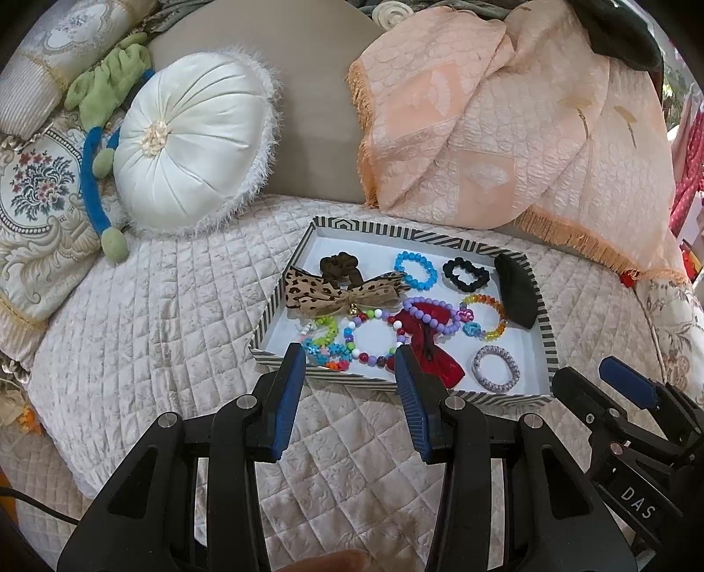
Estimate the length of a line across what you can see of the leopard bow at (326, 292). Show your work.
Actual size ≈ 12.9 cm
Edges: (285, 291), (398, 296)
Apparent size = √((398 − 285)² + (296 − 291)²) = 113 px
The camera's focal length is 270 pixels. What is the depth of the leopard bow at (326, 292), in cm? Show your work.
Depth = focal length × actual size ÷ apparent size = 270 × 12.9 ÷ 113 = 30.8 cm
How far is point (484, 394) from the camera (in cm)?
21.5
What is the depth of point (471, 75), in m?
0.30
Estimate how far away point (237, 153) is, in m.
0.36
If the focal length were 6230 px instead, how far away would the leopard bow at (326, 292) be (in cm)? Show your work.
Depth = focal length × actual size ÷ apparent size = 6230 × 12.9 ÷ 113 = 711.2 cm
